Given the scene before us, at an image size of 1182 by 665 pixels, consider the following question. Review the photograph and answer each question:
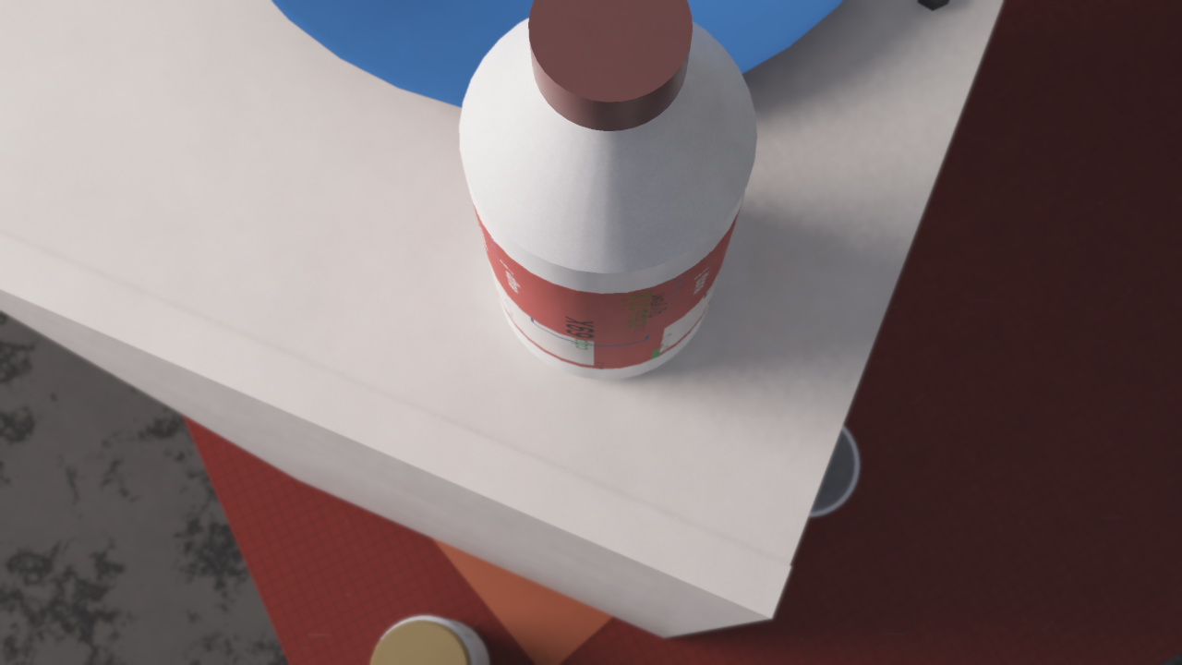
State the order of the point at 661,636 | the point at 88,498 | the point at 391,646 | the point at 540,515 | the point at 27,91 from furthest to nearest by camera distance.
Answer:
the point at 88,498, the point at 661,636, the point at 391,646, the point at 27,91, the point at 540,515

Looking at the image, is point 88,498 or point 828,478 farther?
point 88,498

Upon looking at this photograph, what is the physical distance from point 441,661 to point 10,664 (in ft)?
3.55

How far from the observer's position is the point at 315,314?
0.38m

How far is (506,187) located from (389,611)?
718 millimetres

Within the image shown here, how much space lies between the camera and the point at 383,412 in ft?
1.21

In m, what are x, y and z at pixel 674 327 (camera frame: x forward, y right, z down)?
(0.332, 0.022, -0.001)

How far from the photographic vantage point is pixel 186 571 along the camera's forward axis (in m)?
1.65

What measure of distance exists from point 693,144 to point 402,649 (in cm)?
61.5

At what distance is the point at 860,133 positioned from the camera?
0.39 metres

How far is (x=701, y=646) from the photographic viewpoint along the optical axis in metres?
0.92

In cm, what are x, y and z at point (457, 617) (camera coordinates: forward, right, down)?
(92.5, -9.9, 21.1)

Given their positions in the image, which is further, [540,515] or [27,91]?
[27,91]

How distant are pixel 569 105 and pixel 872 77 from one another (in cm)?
19.2

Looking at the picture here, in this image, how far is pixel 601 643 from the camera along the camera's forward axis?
0.92 m

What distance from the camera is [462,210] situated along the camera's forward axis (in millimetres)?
383

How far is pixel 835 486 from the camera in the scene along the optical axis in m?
0.90
